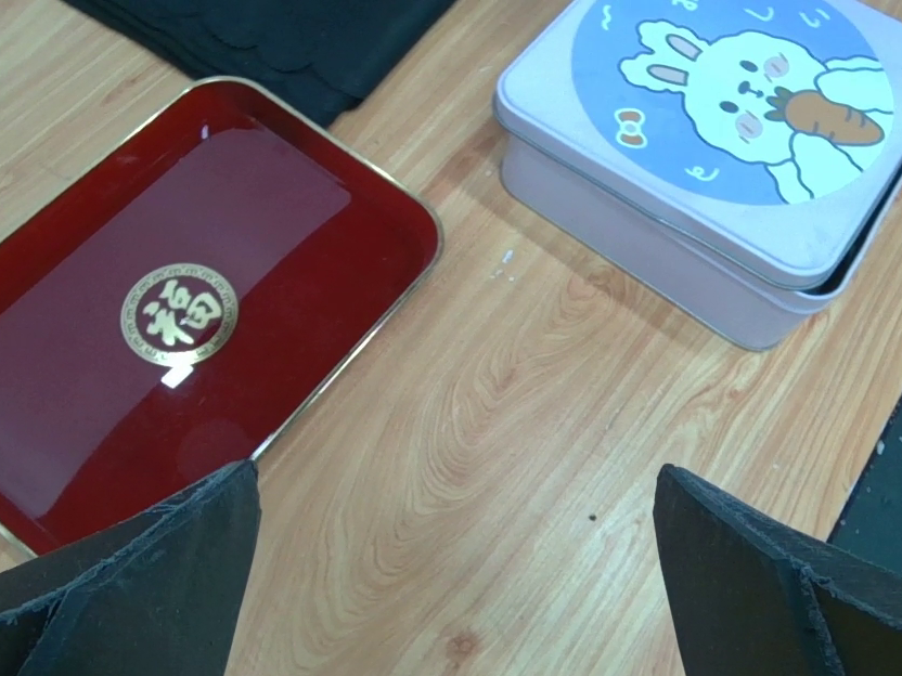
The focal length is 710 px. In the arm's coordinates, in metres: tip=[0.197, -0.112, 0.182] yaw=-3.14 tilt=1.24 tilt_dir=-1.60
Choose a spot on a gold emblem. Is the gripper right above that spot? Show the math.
Gold emblem: pixel (182, 299)
Going straight down, the gripper lands at: (425, 580)
Gap right in the image ≈ -0.123 m
Gap up in the image ≈ 0.131 m
Image right, in the arm's axes = (cos(yaw), sin(yaw)) = (cos(-3.14), sin(-3.14)) = (-1.000, -0.002)
Image up, in the arm's axes = (-sin(yaw), cos(yaw)) = (0.002, -1.000)
Move = gap right × image right + gap up × image up = -0.123 × (-1.000, -0.002) + 0.131 × (0.002, -1.000) = (0.123, -0.131) m
New position = tip + move = (0.197, -0.112) + (0.123, -0.131) = (0.320, -0.243) m
Distance to move = √(0.123² + (-0.131)²) = 0.180 m
Lined up (within 0.02 m)? 0.180 ≥ 0.02, so no
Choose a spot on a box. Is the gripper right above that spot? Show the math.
Box: pixel (722, 122)
Going straight down, the gripper lands at: (425, 580)
Gap right in the image ≈ 0.136 m
Gap up in the image ≈ 0.210 m
Image right, in the arm's axes = (cos(yaw), sin(yaw)) = (cos(-3.14), sin(-3.14)) = (-1.000, -0.002)
Image up, in the arm's axes = (-sin(yaw), cos(yaw)) = (0.002, -1.000)
Move = gap right × image right + gap up × image up = 0.136 × (-1.000, -0.002) + 0.210 × (0.002, -1.000) = (-0.136, -0.210) m
New position = tip + move = (0.197, -0.112) + (-0.136, -0.210) = (0.061, -0.322) m
Distance to move = √((-0.136)² + (-0.210)²) = 0.250 m
Lined up (within 0.02 m)? 0.250 ≥ 0.02, so no
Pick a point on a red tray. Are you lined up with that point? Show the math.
Red tray: pixel (110, 364)
Going straight down, the gripper lands at: (425, 580)
Gap right in the image ≈ -0.152 m
Gap up in the image ≈ 0.095 m
Image right, in the arm's axes = (cos(yaw), sin(yaw)) = (cos(-3.14), sin(-3.14)) = (-1.000, -0.002)
Image up, in the arm's axes = (-sin(yaw), cos(yaw)) = (0.002, -1.000)
Move = gap right × image right + gap up × image up = -0.152 × (-1.000, -0.002) + 0.095 × (0.002, -1.000) = (0.152, -0.095) m
New position = tip + move = (0.197, -0.112) + (0.152, -0.095) = (0.349, -0.207) m
Distance to move = √(0.152² + (-0.095)²) = 0.179 m
Lined up (within 0.02 m)? 0.179 ≥ 0.02, so no
